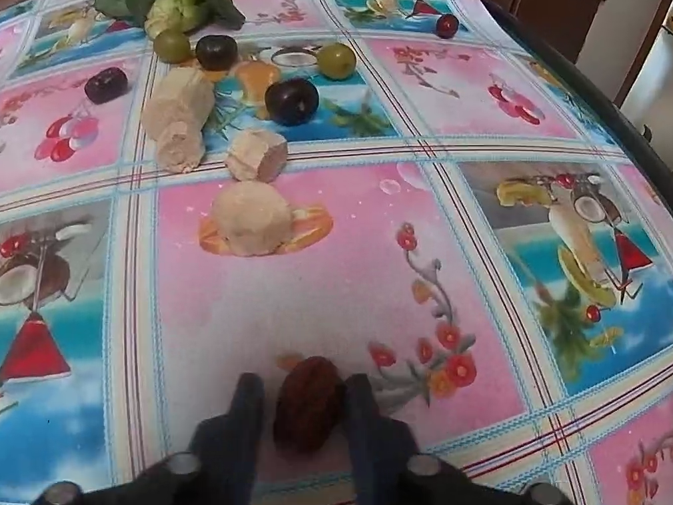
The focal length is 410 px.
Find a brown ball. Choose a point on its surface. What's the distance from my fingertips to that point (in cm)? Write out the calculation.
Where the fingertips would meet: at (300, 387), depth ≈ 13.1 cm
Brown ball: at (309, 409), depth ≈ 11.4 cm
Ahead = object depth − fingertip depth = 11.4 − 13.1 = -1.7 cm
Right of the fingertips ≈ 0.3 cm
Down from the fingertips ≈ 0.2 cm
Total distance = √(ahead² + right² + down²) = √((-1.7)² + 0.3² + 0.2²) = 1.7 cm
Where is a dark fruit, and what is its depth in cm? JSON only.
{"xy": [291, 103], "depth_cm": 18.8}
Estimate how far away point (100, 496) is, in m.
0.070
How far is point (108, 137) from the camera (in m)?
0.192
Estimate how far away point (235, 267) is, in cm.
15.3
